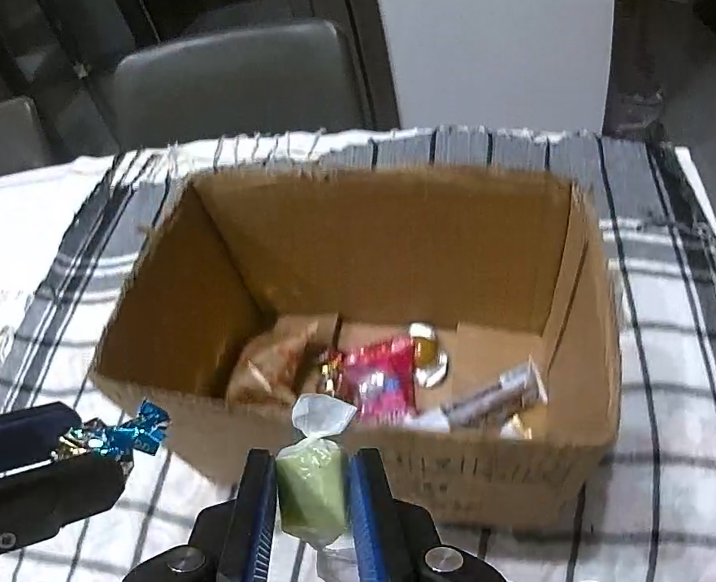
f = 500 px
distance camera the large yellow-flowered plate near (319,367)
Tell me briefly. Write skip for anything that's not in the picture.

skip

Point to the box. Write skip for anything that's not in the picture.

(549,476)

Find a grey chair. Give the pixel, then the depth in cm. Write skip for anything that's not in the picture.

(232,83), 60.0 centimetres

